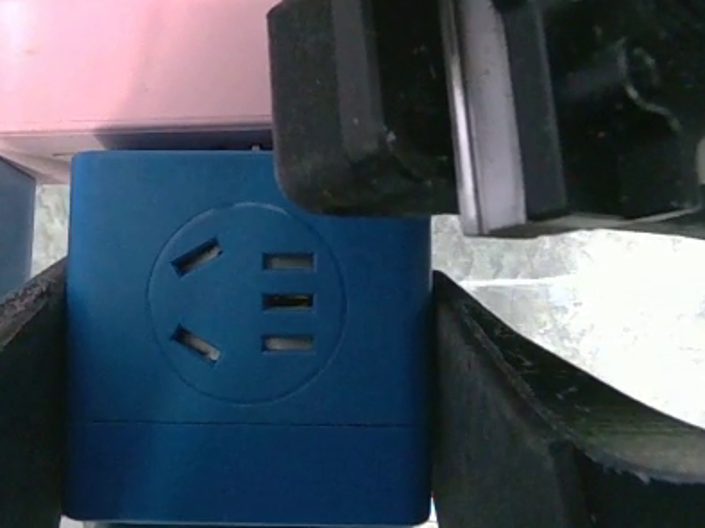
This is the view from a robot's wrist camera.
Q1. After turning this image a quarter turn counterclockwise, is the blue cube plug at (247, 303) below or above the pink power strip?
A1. above

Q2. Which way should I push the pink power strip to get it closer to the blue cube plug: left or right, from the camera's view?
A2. right

